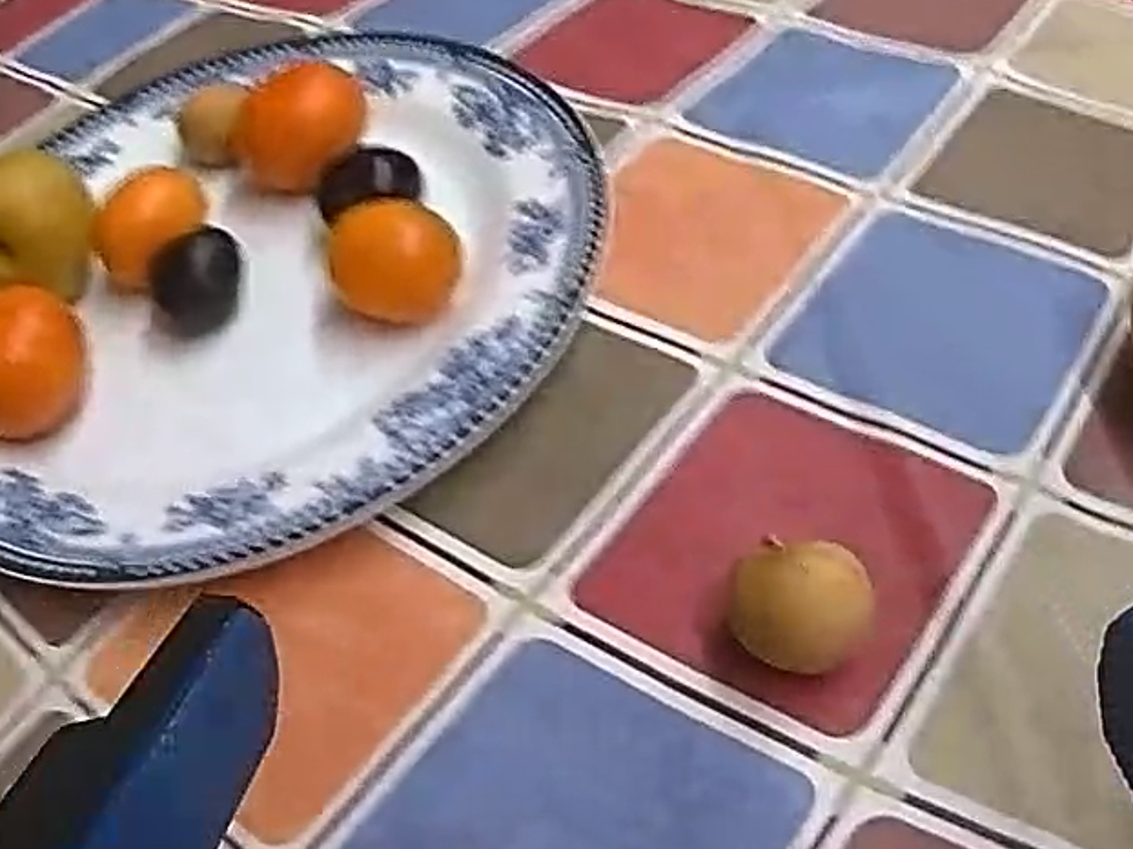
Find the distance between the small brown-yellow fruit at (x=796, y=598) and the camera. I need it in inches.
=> Approximately 7.7 in.
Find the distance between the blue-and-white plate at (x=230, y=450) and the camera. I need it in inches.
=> Approximately 9.9 in.
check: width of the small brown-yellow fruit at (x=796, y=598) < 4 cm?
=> Yes.
